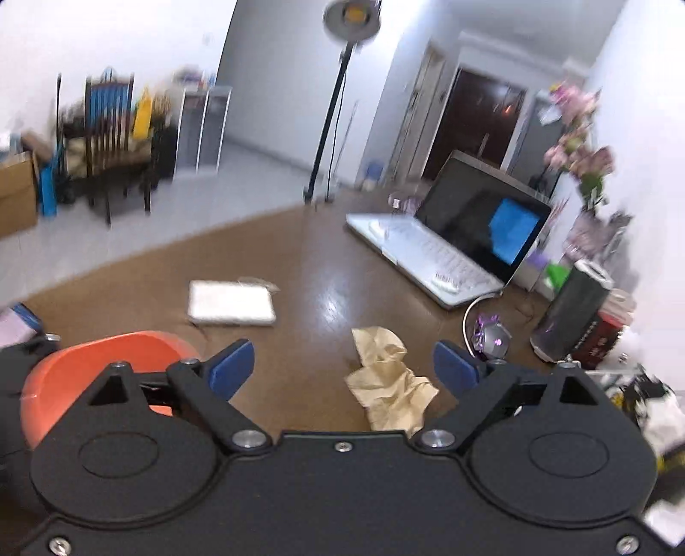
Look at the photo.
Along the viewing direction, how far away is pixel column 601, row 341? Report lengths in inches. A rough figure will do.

Approx. 18 in.

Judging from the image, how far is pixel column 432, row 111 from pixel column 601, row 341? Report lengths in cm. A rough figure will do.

Approx. 411 cm.

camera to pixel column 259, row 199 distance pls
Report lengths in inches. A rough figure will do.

Approx. 103 in.

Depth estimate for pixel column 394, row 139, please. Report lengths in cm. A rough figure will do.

Approx. 345 cm.

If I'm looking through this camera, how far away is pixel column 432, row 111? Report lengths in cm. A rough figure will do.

Approx. 372 cm.

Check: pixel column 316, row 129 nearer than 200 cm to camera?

No.

